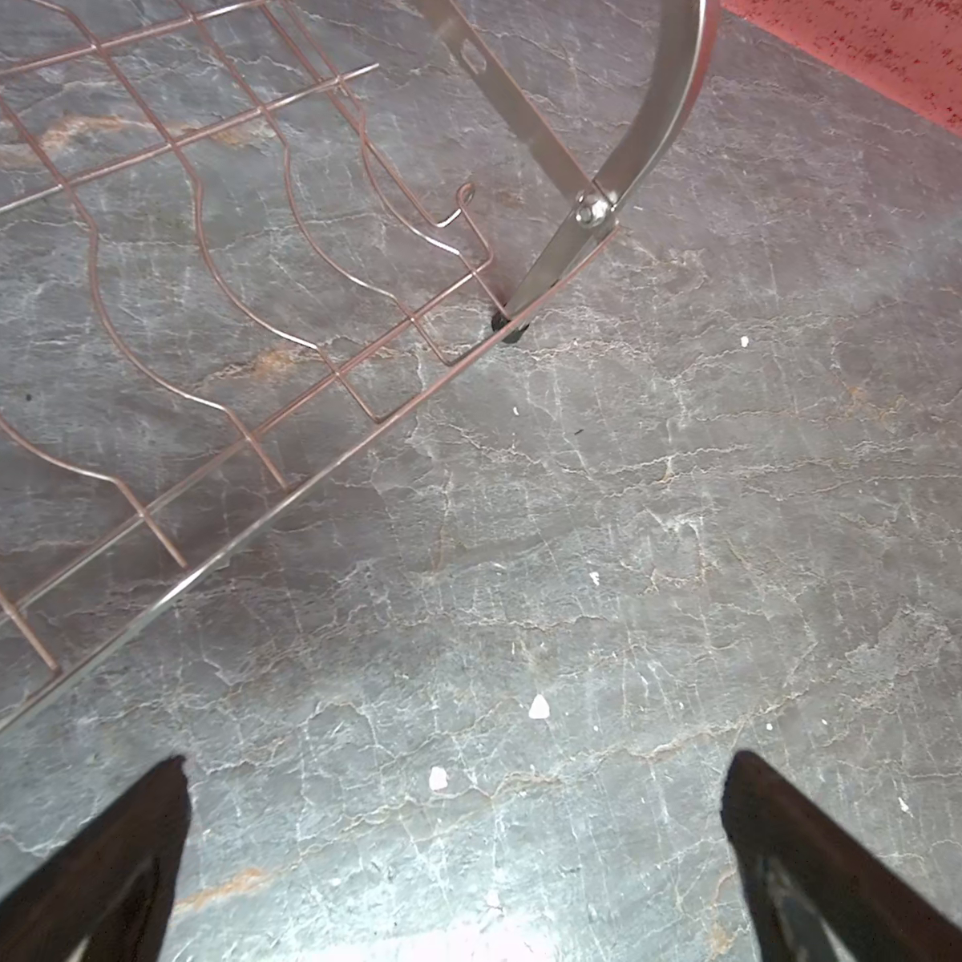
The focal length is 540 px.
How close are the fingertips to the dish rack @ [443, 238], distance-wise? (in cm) Straight-line range from the fingertips to the dish rack @ [443, 238]: 23.3 cm.
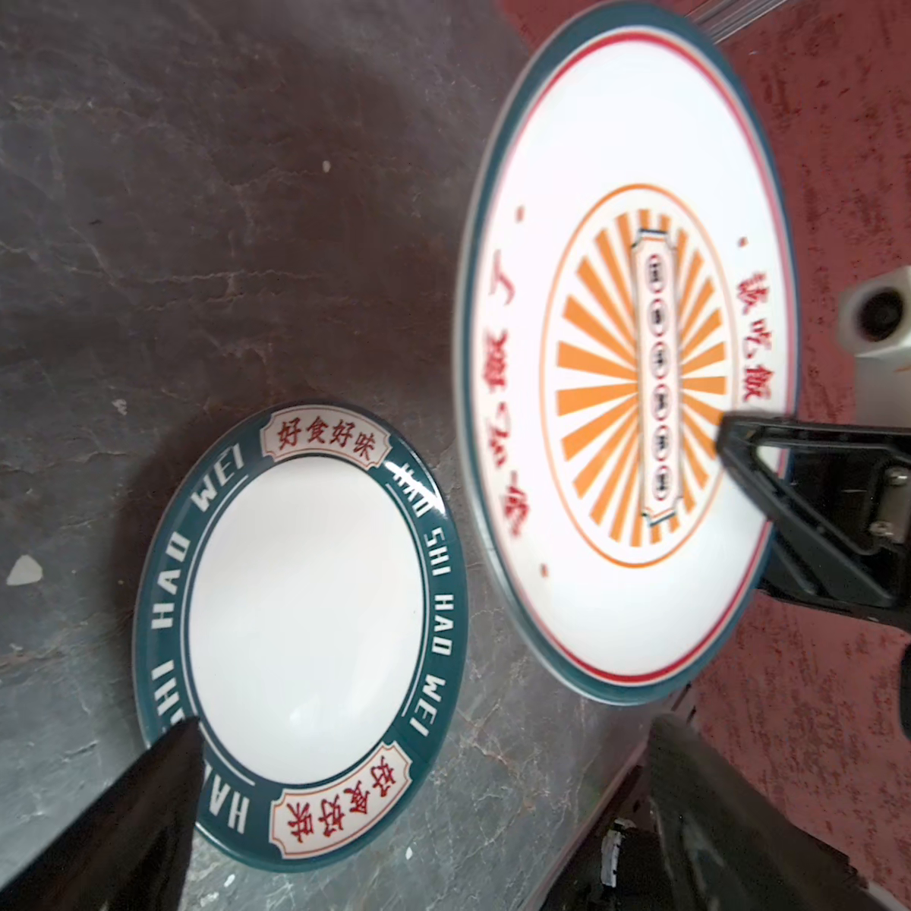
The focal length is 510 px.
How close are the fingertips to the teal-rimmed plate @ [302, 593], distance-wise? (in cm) Straight-line range from the fingertips to the teal-rimmed plate @ [302, 593]: 14.1 cm.
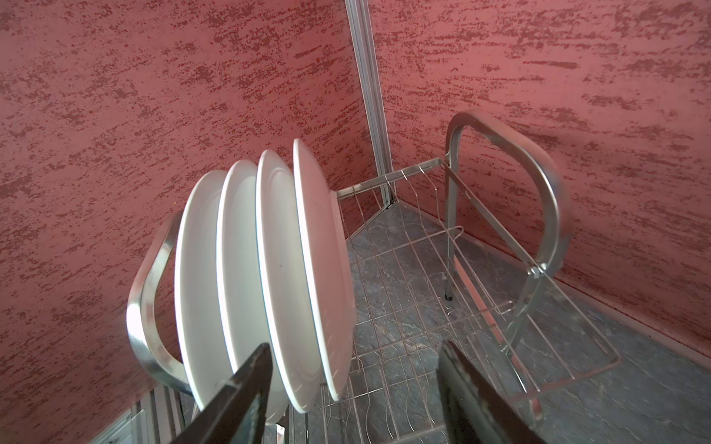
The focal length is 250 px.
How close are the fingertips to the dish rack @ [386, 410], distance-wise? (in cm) Straight-line range from the fingertips to the dish rack @ [386, 410]: 44.1 cm.
